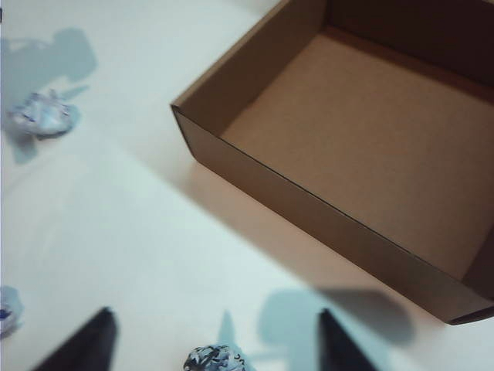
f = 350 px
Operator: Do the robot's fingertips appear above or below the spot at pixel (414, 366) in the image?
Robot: above
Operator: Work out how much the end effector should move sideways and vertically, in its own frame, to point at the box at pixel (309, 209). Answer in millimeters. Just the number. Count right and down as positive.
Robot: 39, 34
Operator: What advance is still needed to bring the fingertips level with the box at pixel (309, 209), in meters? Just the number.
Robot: 0.100
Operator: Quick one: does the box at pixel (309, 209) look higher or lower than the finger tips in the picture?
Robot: higher
